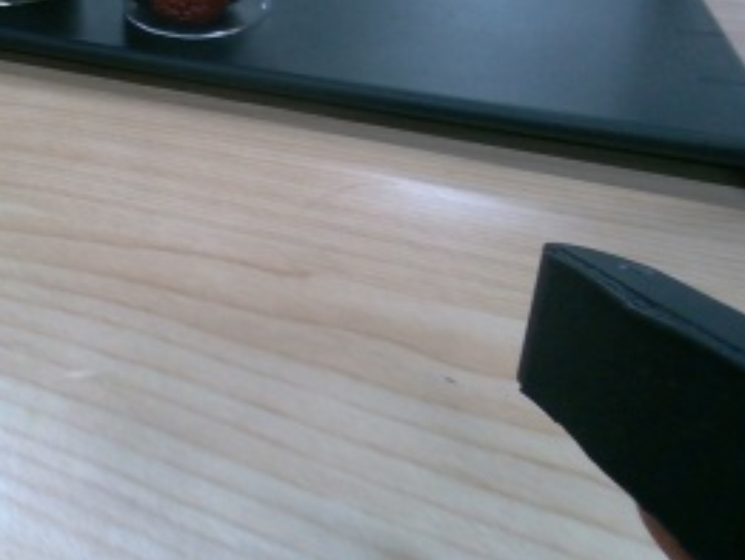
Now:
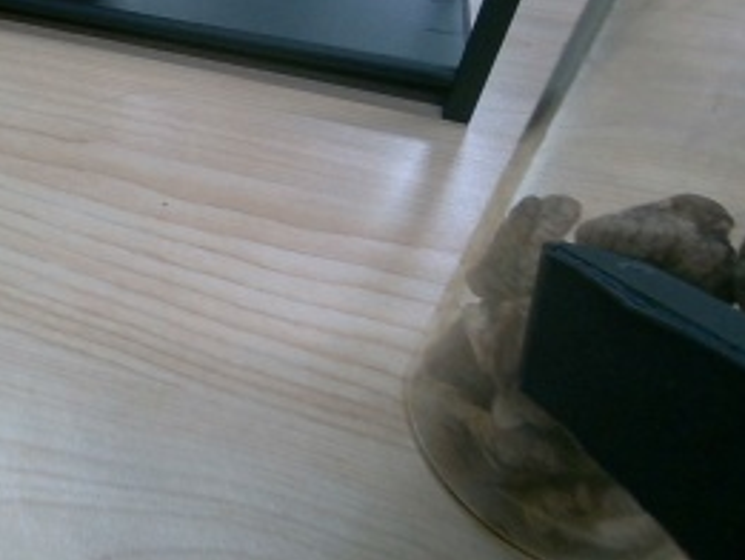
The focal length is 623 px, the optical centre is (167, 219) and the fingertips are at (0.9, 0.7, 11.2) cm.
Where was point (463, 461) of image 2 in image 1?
out of view
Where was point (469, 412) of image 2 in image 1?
out of view
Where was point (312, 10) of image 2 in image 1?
[518, 54]
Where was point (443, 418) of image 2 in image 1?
out of view
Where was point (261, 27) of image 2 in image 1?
[472, 85]
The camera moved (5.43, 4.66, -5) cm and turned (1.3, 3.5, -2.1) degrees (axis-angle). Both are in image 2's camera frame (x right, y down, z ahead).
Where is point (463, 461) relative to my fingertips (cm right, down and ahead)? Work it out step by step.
Same point in image 1: out of view, so can't triangulate
Estimated depth ≈ 12.2 cm
Right of the camera = (x - centre x) × depth / focal length = (463 - 167) × 12.2 / 623 = 5.8 cm
Down from the camera = (y - centre y) × depth / focal length = (461 - 219) × 12.2 / 623 = 4.7 cm
Offset = (right, down, depth) - fingertips = (5.8, 4.7, 12.2) - (0.9, 0.7, 11.2) = (4.9, 4.0, 1.0) cm
Between the fingers? no
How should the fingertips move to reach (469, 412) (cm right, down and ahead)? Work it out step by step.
Same point in image 1: out of view, so can't triangulate
Estimated depth ≈ 11.8 cm
Right of the camera = (x - centre x) × depth / focal length = (469 - 167) × 11.8 / 623 = 5.7 cm
Down from the camera = (y - centre y) × depth / focal length = (412 - 219) × 11.8 / 623 = 3.7 cm
Offset = (right, down, depth) - fingertips = (5.7, 3.7, 11.8) - (0.9, 0.7, 11.2) = (4.8, 3.0, 0.6) cm
Between the fingers? no
